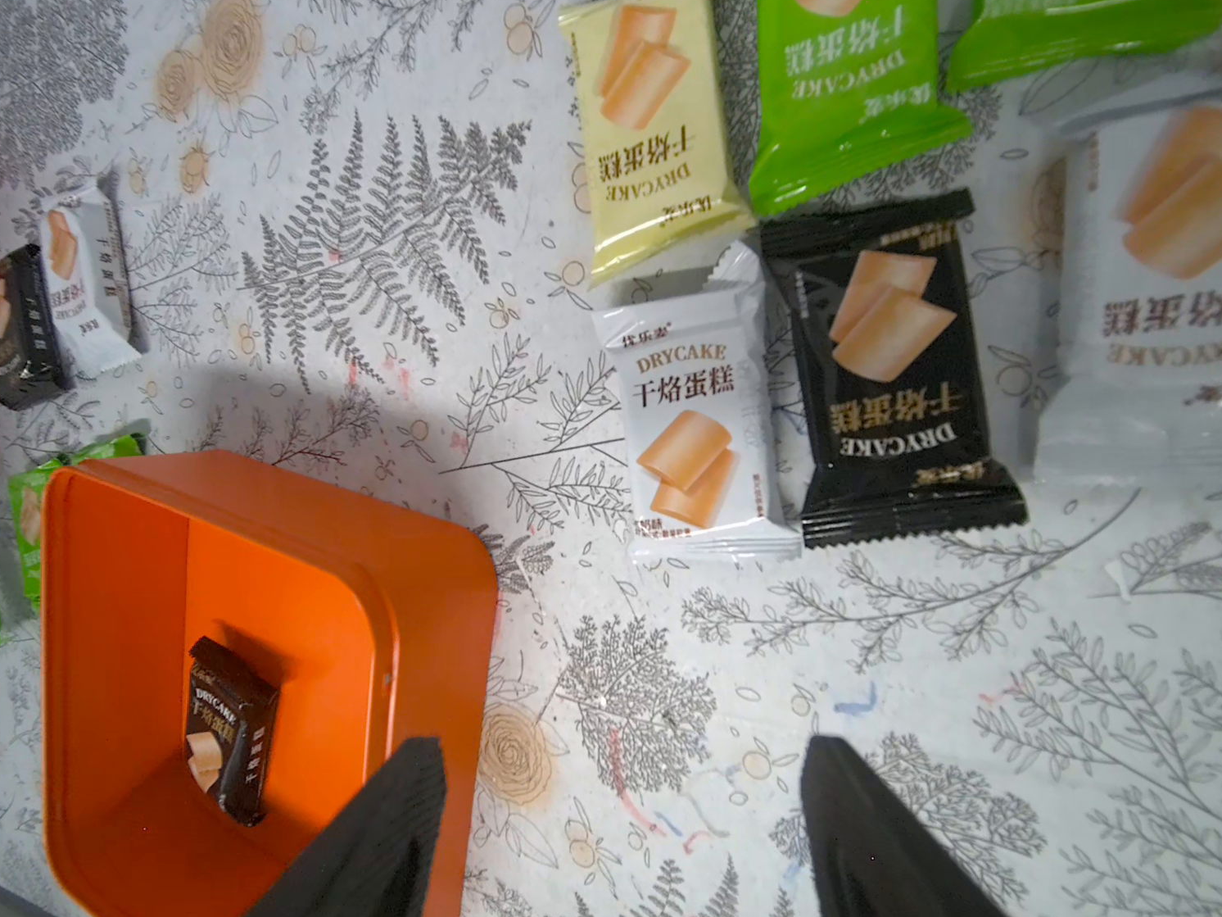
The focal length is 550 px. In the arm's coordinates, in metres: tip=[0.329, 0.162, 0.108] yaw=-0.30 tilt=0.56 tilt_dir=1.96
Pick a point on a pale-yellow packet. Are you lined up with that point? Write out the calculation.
Pale-yellow packet: pixel (643, 38)
Spot straight below the gripper: (731, 607)
Offset right in the picture: about -0.024 m
Offset up in the picture: about 0.162 m
Picture right, in the arm's axes = (cos(yaw), sin(yaw)) = (cos(-0.30), sin(-0.30)) = (0.955, -0.296)
Picture up, in the arm's axes = (-sin(yaw), cos(yaw)) = (0.296, 0.955)
Move = offset right * picture right + offset up * picture up = -0.024 * (0.955, -0.296) + 0.162 * (0.296, 0.955) = (0.025, 0.162) m
New position = tip + move = (0.329, 0.162) + (0.025, 0.162) = (0.354, 0.324) m
Length of the move = sqrt(0.025^2 + 0.162^2) = 0.164 m
Lined up (within 0.02 m)? 0.164 >= 0.02, so no
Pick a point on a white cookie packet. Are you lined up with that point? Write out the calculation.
White cookie packet: pixel (687, 345)
Spot straight below the gripper: (731, 607)
Offset right in the picture: about -0.011 m
Offset up in the picture: about 0.078 m
Picture right, in the arm's axes = (cos(yaw), sin(yaw)) = (cos(-0.30), sin(-0.30)) = (0.955, -0.296)
Picture up, in the arm's axes = (-sin(yaw), cos(yaw)) = (0.296, 0.955)
Move = offset right * picture right + offset up * picture up = -0.011 * (0.955, -0.296) + 0.078 * (0.296, 0.955) = (0.013, 0.078) m
New position = tip + move = (0.329, 0.162) + (0.013, 0.078) = (0.342, 0.240) m
Length of the move = sqrt(0.013^2 + 0.078^2) = 0.079 m
Lined up (within 0.02 m)? 0.079 >= 0.02, so no
